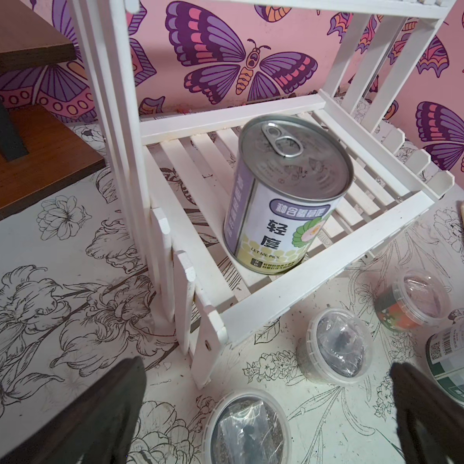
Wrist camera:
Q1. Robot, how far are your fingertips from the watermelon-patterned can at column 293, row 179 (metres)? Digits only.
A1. 0.096

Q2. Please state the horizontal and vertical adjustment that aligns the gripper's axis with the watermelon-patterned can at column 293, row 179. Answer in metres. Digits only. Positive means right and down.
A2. (0.015, -0.043)

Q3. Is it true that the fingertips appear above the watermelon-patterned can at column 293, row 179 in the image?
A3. no

